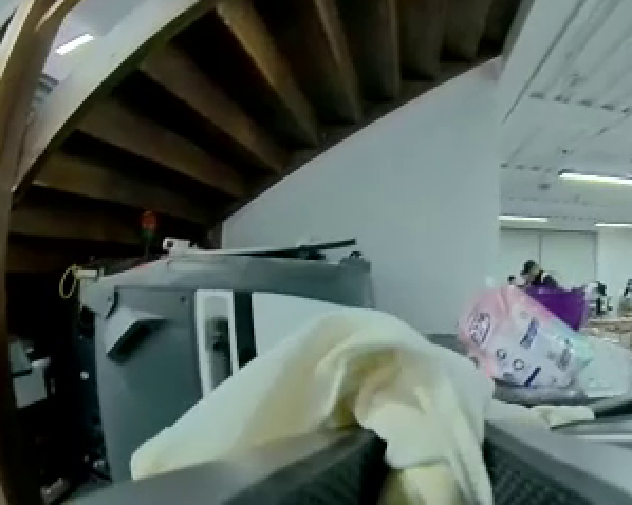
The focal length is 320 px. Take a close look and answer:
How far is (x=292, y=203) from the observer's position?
6.382ft

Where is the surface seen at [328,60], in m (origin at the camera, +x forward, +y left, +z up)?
(1.242, -0.016, 0.801)

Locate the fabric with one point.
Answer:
[358, 375]

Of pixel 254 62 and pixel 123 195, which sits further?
pixel 123 195

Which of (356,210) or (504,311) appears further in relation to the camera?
(356,210)

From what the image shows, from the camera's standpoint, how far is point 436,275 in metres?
1.765

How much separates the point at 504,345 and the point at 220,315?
53.1 centimetres

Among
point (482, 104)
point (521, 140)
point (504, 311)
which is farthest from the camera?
point (521, 140)

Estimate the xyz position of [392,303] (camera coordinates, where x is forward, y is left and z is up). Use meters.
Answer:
(1.817, -0.436, -0.301)

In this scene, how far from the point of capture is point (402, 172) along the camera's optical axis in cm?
180.0

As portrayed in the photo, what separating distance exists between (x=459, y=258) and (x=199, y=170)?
1.478 meters

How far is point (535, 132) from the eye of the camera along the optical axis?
254.7 centimetres

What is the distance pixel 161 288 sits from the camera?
0.640 m

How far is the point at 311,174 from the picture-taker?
75.48 inches

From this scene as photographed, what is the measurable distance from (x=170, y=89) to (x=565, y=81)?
2.530 metres

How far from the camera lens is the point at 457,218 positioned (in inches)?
68.65

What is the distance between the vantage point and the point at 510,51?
1.415m

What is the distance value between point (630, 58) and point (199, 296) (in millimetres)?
2701
